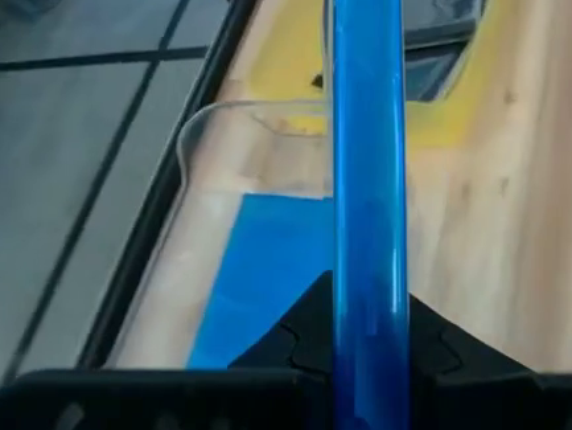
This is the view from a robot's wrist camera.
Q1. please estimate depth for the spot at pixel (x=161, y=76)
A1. about 203.3 centimeters

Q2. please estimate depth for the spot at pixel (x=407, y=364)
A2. about 6.4 centimeters

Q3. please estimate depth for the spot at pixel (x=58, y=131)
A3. about 226.5 centimeters

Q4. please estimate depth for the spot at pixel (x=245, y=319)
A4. about 31.7 centimeters

